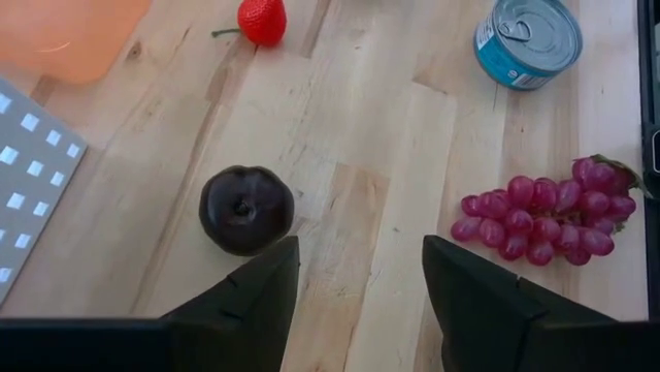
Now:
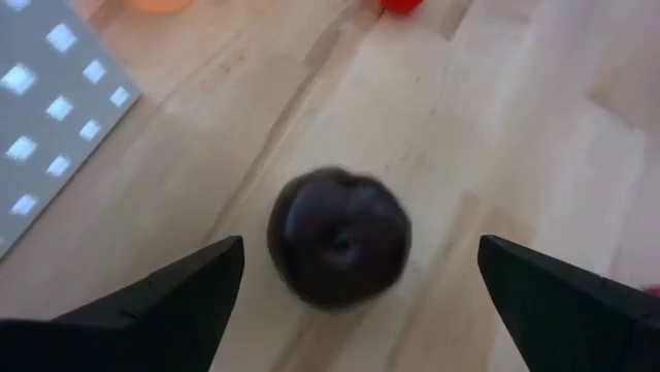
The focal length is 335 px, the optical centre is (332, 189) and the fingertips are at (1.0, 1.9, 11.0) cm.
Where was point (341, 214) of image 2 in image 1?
[240, 192]
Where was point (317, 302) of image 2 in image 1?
[239, 251]
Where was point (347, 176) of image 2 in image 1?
[241, 169]
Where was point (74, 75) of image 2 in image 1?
[41, 144]
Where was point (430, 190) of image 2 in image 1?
[313, 168]
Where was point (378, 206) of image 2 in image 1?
[264, 181]
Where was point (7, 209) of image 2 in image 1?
[11, 246]
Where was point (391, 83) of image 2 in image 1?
[272, 98]
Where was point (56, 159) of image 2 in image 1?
[38, 204]
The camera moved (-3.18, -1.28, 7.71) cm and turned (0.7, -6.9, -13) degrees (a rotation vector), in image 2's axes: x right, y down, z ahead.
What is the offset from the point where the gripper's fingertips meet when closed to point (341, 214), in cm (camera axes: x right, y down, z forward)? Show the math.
Same point in image 1: (240, 192)
Lens distortion: small
Corrected for the turn = (240, 192) rotated by (-0.7, 6.9, 13) degrees = (283, 180)
Shift in x = 283 - 341 = -58 px
Pixels from centre = 283 - 332 = -49 px
Depth = (focal length * move right - pixels from centre * move ahead) / shift = (335 * (-3.18) - (-49) * 7.71) / (-58) = (-1065.3 - (-377.79)) / (-58) = -687.51 / (-58) = 11.9 cm
Right of the camera = (x - centre x) * depth / focal length = (341 - 332) * 11.9 / 335 = 0.3 cm
Down from the camera = (y - centre y) * depth / focal length = (214 - 189) * 11.9 / 335 = 0.9 cm
Offset = (right, down, depth) - fingertips = (0.3, 0.9, 11.9) - (1.0, 1.9, 11.0) = (-0.7, -1.0, 0.9) cm
Would closing now pinch that exact spot? maybe
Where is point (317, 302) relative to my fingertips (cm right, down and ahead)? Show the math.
Same point in image 1: (239, 251)
Lens distortion: small
Corrected for the turn = (239, 251) rotated by (-0.7, 6.9, 13) degrees = (269, 236)
Shift in y = 236 - 302 = -66 px
Pixels from centre = 236 - 189 = 47 px
Depth = (focal length * move down - pixels from centre * move ahead) / shift = (335 * (-1.28) - 47 * 7.71) / (-66) = (-428.8 - 362.37) / (-66) = -791.17 / (-66) = 12.0 cm
Right of the camera = (x - centre x) * depth / focal length = (317 - 332) * 12.0 / 335 = -0.5 cm
Down from the camera = (y - centre y) * depth / focal length = (302 - 189) * 12.0 / 335 = 4.0 cm
Offset = (right, down, depth) - fingertips = (-0.5, 4.0, 12.0) - (1.0, 1.9, 11.0) = (-1.5, 2.1, 1.0) cm
Would closing now pinch that exact spot? no
